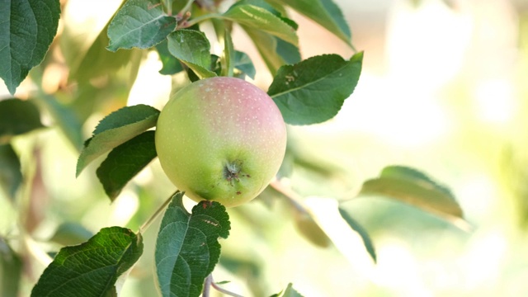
Question: Could you tell me the width of the apple @ (x=221, y=139)? Round it. Reply in plain English.
Answer: The apple @ (x=221, y=139) is roughly 6 centimeters across.

Question: Work out how long the leaf stem @ (x=156, y=214) is. Round it. Reply in plain English.
Answer: At its longest, the leaf stem @ (x=156, y=214) measures roughly 3 centimeters.

Question: Can you estimate how far the leaf stem @ (x=156, y=214) is from the blurry green leaf @ (x=413, y=190)? Round it. Reply in plain English.
Answer: The vector from the blurry green leaf @ (x=413, y=190) to the leaf stem @ (x=156, y=214) has a length of 21 centimeters.

Question: How far back from the lens is the leaf stem @ (x=156, y=214)? Round it. Reply in plain English.
Answer: The depth of the leaf stem @ (x=156, y=214) is 58 centimeters.

Question: camera to the apple @ (x=221, y=139) distance pls
Round it. Reply in plain English.
Answer: The depth of the apple @ (x=221, y=139) is 53 centimeters.

Question: i need the depth for the blurry green leaf @ (x=413, y=190)
Round it. Reply in plain English.
Answer: In camera coordinates, the blurry green leaf @ (x=413, y=190) has a depth of 72 centimeters.

